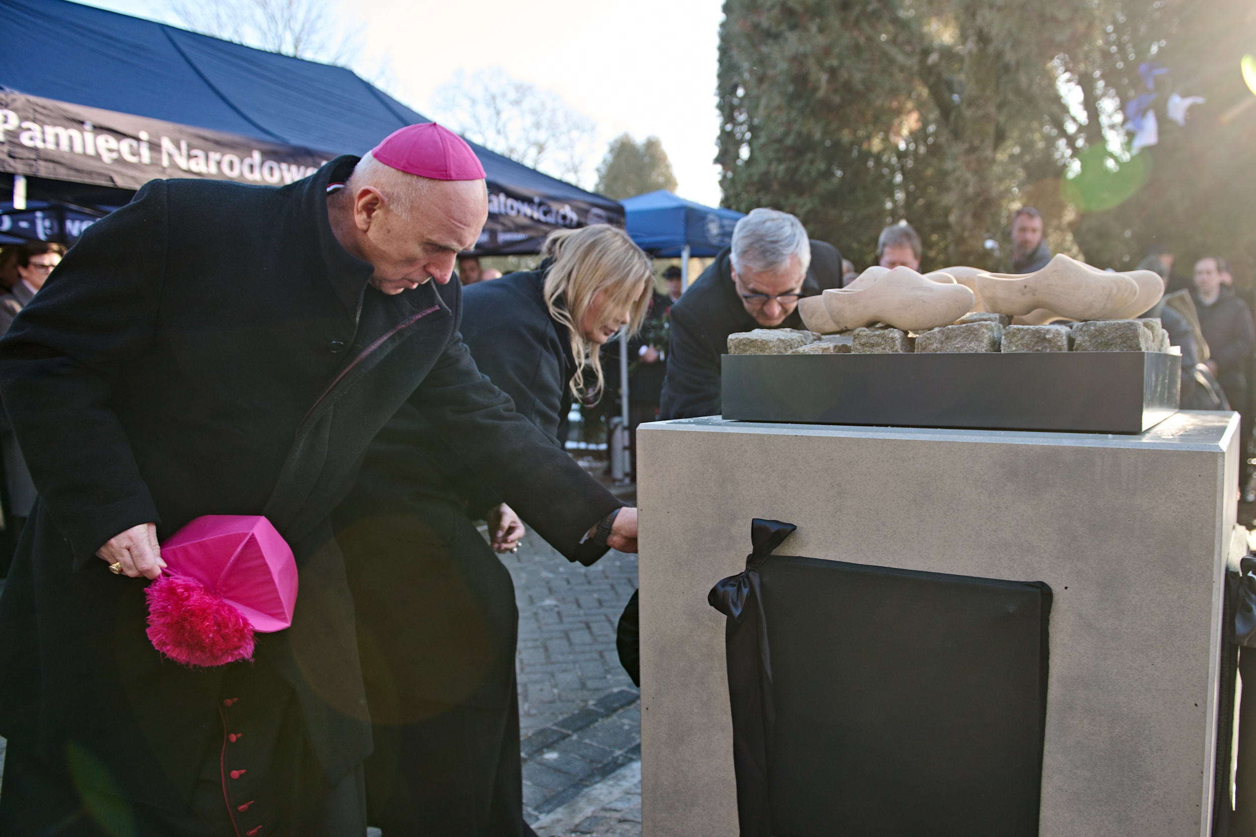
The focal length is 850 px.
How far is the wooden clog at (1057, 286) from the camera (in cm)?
136.4
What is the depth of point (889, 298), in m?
1.395
